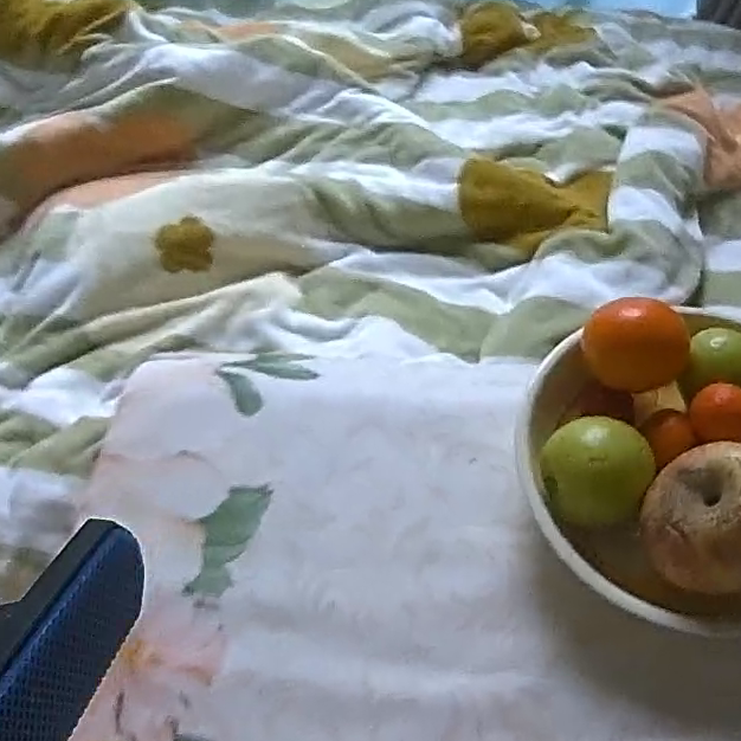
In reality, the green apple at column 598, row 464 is 5 cm wide.
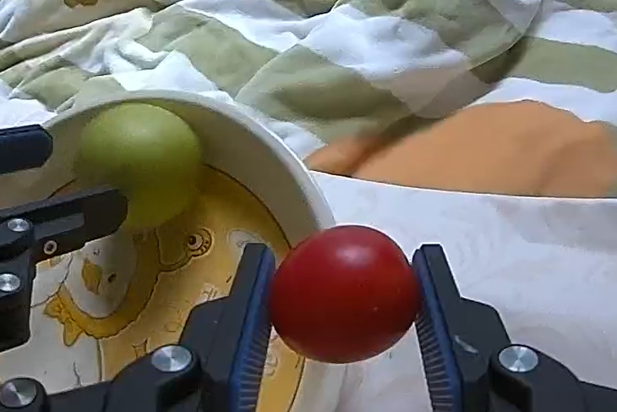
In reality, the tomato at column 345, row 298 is 3 cm wide.
